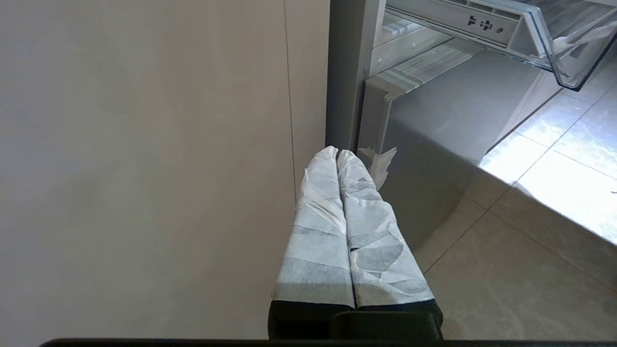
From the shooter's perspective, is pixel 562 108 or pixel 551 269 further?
pixel 562 108

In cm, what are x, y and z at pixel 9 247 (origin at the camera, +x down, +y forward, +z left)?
(6.7, 28.4, 27.6)

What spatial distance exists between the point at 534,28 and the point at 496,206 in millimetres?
1065

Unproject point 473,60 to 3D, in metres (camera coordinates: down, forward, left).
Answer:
(-0.186, 0.505, -0.265)

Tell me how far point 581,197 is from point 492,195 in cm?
37.2

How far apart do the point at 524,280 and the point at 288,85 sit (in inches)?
42.83

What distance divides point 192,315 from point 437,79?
1.826 feet

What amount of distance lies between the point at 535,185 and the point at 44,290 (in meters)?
1.580

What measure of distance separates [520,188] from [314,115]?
3.997 feet

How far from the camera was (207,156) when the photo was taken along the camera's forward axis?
0.371 meters

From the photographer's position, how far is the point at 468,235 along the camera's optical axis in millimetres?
1143

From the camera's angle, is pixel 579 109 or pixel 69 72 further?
pixel 579 109

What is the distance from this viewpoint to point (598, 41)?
0.321 m

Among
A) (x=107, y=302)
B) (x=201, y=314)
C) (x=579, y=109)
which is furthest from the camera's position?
(x=579, y=109)

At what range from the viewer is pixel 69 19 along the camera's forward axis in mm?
220

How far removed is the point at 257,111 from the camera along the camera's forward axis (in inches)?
15.04

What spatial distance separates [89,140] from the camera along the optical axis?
0.276 metres

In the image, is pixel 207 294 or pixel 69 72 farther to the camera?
pixel 207 294

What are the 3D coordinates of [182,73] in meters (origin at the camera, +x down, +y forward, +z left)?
(-0.097, 0.295, 0.121)

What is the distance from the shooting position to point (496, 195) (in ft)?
4.134

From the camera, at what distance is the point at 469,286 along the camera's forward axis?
1.021 m

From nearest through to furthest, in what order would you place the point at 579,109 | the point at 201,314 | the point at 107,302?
the point at 107,302
the point at 201,314
the point at 579,109

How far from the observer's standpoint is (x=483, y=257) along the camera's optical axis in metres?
1.087
